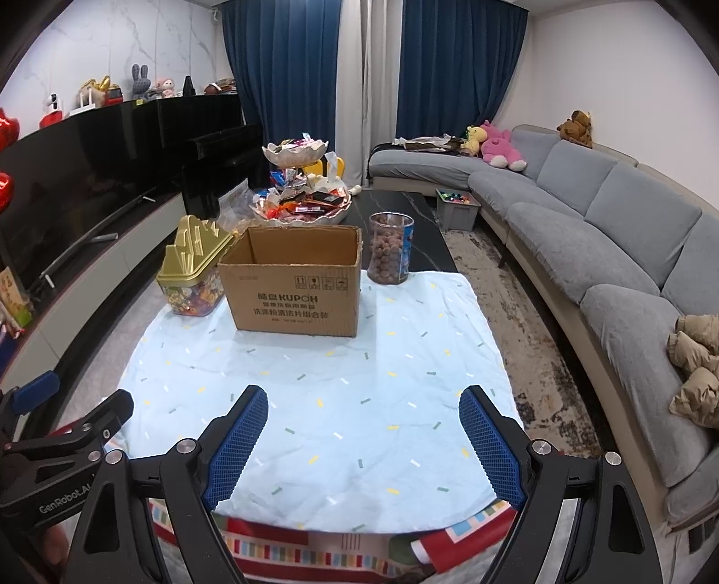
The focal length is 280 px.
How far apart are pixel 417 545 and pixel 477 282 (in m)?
1.300

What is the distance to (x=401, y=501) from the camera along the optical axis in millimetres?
272

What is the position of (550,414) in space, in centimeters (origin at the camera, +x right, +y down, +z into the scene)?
(65.7, 41.3, 74.7)

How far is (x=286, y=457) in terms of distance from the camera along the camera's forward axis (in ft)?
1.054

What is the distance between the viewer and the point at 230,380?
42.0 centimetres

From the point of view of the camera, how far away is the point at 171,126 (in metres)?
1.446

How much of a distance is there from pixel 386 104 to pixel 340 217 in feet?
7.500

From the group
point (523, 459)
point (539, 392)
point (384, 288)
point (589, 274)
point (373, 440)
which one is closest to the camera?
point (523, 459)

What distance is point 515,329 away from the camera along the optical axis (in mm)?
1084

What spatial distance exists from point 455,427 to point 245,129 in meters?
2.627

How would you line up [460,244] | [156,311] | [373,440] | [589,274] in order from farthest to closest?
[460,244], [156,311], [589,274], [373,440]

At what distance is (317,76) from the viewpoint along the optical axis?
2060mm

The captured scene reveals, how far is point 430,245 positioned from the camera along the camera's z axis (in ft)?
2.670

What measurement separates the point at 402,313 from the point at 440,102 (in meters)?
2.650

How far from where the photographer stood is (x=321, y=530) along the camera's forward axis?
0.241 meters

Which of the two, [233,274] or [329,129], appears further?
[329,129]

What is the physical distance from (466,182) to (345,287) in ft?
6.065

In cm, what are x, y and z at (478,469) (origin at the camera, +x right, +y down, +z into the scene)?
(15.8, 23.4, 29.9)

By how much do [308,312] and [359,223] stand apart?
1.738 feet

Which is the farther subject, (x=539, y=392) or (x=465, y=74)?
(x=465, y=74)

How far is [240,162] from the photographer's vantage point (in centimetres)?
195.1

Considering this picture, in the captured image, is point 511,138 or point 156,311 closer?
point 156,311

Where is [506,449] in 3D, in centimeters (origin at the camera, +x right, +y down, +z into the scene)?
(4.7, 4.9, 7.1)
